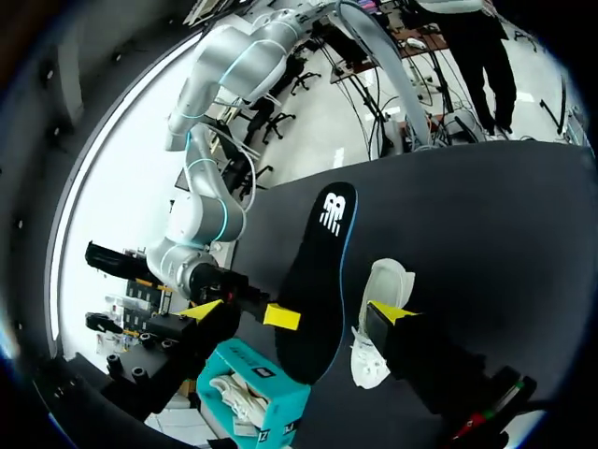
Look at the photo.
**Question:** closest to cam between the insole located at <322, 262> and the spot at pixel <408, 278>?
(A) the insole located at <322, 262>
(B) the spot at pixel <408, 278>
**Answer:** (A)

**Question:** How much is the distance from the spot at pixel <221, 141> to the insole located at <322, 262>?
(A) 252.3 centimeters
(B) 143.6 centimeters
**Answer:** (A)

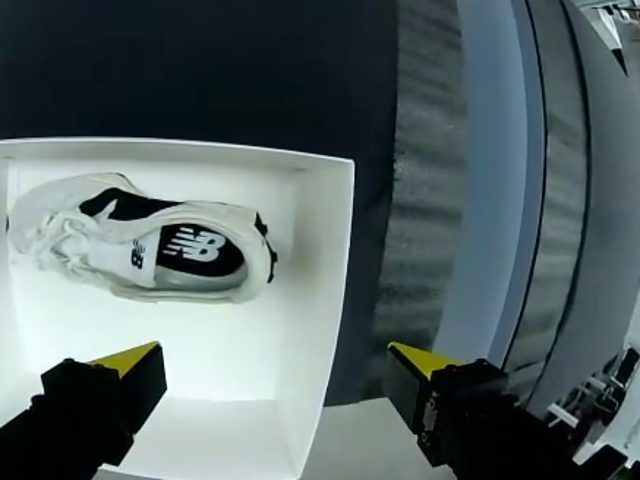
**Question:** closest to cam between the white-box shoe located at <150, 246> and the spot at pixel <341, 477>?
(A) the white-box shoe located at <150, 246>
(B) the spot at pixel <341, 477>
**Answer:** (A)

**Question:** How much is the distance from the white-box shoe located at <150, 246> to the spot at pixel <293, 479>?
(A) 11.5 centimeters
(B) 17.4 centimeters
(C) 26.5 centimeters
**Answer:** (C)

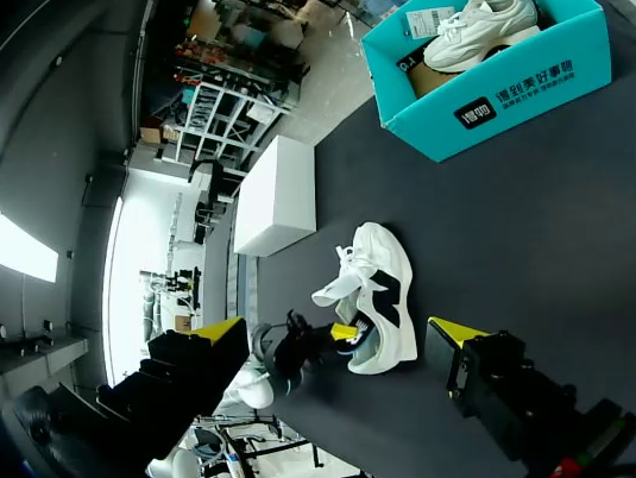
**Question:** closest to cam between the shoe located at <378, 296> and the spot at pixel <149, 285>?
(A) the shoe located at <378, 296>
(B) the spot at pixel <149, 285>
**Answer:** (A)

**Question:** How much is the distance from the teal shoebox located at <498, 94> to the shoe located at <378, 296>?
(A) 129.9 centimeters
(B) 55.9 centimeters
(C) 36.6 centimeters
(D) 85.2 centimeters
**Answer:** (C)

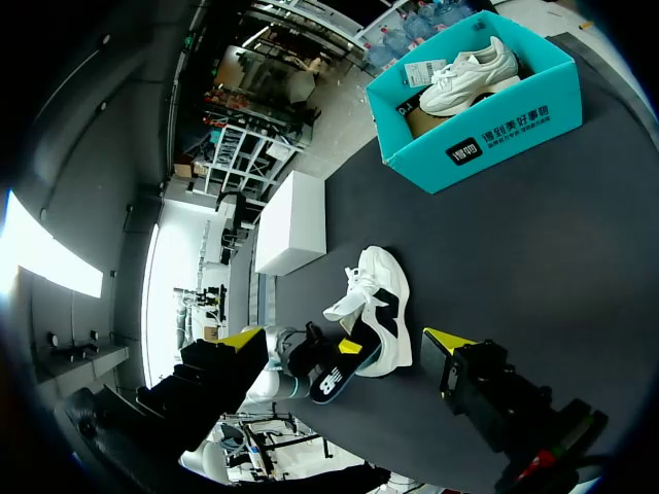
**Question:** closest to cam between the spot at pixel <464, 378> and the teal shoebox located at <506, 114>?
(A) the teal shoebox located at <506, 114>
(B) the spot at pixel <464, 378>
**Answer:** (B)

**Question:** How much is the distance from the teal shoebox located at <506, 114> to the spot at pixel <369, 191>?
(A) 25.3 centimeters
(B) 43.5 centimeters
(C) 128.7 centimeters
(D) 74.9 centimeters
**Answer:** (B)

